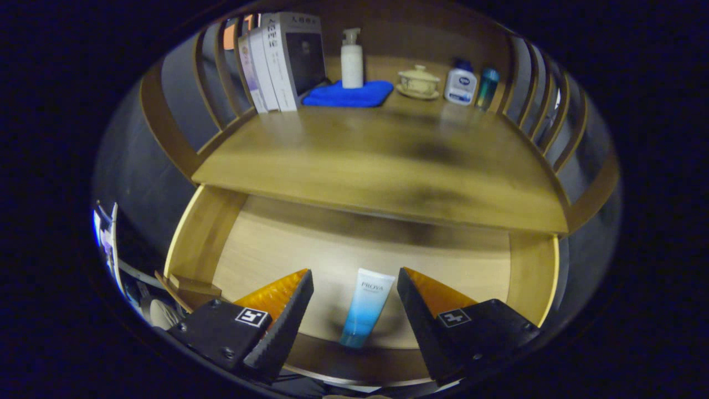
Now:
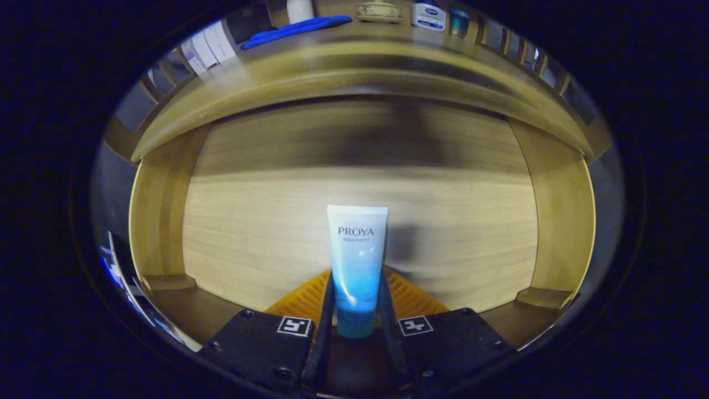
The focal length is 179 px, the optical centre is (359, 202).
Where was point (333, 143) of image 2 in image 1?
[364, 220]
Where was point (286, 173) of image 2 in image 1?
[327, 235]
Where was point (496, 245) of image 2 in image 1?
hidden
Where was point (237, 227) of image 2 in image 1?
[279, 263]
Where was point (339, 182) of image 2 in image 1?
[363, 249]
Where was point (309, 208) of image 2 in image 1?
[339, 263]
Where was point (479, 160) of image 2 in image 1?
[467, 241]
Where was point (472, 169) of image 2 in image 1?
[459, 248]
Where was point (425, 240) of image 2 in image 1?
hidden
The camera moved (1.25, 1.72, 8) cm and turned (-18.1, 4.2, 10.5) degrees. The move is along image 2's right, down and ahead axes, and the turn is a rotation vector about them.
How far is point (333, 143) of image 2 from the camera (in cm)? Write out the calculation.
In image 1: (364, 220)
Lens distortion: too large to triangulate
Estimated depth ≈ 17.3 cm
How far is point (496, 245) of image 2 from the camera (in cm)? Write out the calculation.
In image 1: hidden, so can't triangulate
Estimated depth ≈ 13.9 cm
